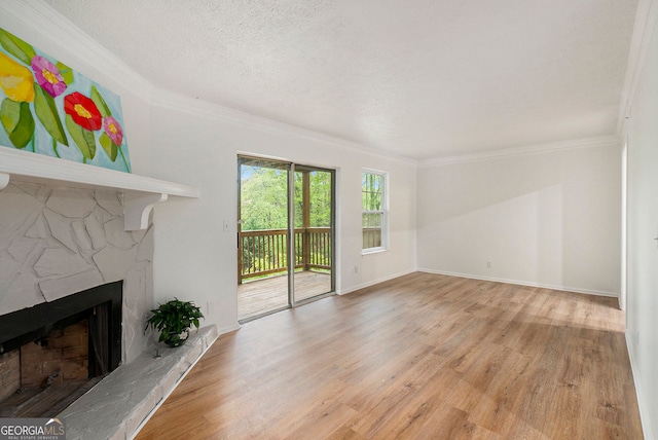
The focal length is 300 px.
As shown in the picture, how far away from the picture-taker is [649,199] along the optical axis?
168 cm

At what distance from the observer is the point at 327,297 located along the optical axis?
174 inches

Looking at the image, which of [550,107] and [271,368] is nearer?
[271,368]

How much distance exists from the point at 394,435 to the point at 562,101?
336cm

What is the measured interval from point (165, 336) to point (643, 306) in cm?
344

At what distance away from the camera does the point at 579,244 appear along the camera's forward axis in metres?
4.54

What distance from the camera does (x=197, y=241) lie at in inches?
116

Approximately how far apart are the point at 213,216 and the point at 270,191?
0.92 metres

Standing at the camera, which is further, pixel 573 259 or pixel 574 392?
pixel 573 259

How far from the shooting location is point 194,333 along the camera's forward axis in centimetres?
284

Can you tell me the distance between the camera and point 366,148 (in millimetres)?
4918

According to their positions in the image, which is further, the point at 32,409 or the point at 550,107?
the point at 550,107

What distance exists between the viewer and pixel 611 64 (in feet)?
7.30

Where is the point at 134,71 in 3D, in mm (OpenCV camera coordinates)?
(-1526, -1164, 2320)

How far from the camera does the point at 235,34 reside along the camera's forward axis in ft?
6.06

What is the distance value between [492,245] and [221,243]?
4667 millimetres

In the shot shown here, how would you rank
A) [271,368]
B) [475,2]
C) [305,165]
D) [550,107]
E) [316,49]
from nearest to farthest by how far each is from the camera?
[475,2], [316,49], [271,368], [550,107], [305,165]

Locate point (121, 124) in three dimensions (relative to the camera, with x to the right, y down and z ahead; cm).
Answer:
(-157, -72, 224)

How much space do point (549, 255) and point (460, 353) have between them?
3262 mm

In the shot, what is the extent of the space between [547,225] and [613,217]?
779mm

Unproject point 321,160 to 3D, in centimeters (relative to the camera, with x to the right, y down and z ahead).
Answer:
(-11, -84, 420)

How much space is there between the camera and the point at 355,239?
4824mm

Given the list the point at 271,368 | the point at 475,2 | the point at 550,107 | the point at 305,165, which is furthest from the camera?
the point at 305,165
